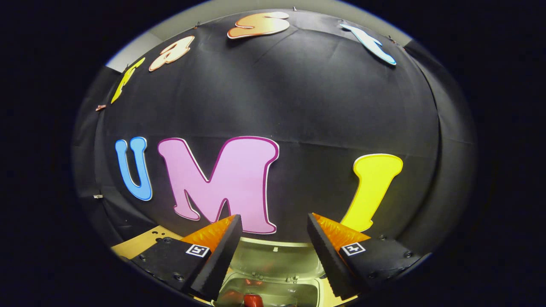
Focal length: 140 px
Of pixel (x=347, y=88) and pixel (x=363, y=196), is the latter farther from the camera? Yes or no?
yes
Depth reading at pixel (x=282, y=241)? (in millimeters) A rough figure will do. Say it as you would aloud.
three hundred thirty millimetres
Is the camera more than 450 millimetres away from pixel (x=315, y=110)? Yes or no?
no
how far away is pixel (x=276, y=177) from the camera in this shot
(in millimeters) A rough figure will do. Say it as you would aloud.
two hundred seventy-seven millimetres
